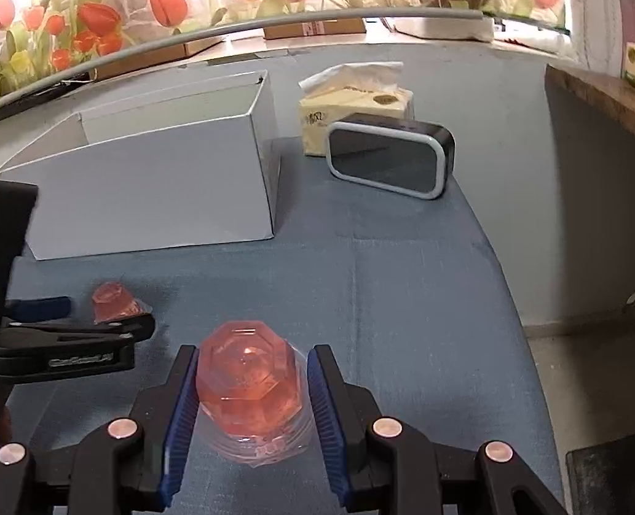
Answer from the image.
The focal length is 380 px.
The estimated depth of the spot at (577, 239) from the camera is 745 mm.
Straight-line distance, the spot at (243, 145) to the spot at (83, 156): 148 mm.
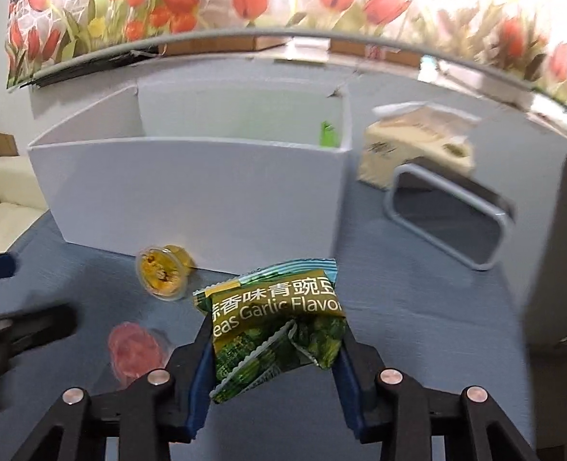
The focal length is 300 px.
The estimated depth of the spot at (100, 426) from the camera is 56 mm.
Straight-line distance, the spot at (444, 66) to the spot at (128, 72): 725 mm.
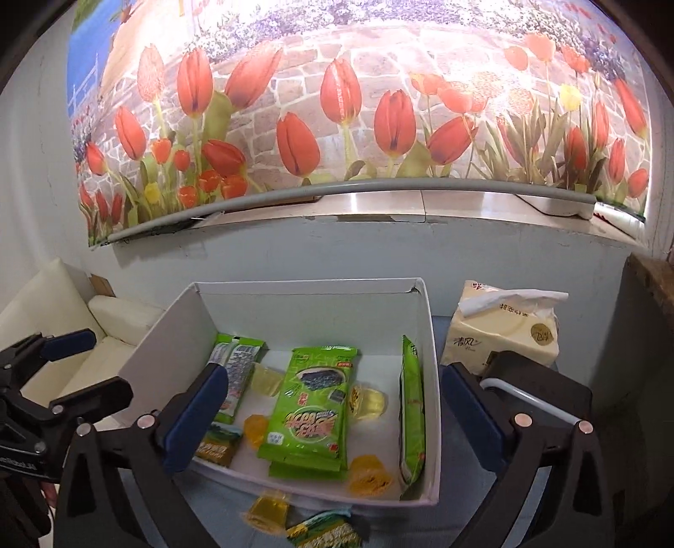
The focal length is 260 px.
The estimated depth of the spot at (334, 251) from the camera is 448 mm.
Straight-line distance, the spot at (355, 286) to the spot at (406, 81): 286 mm.
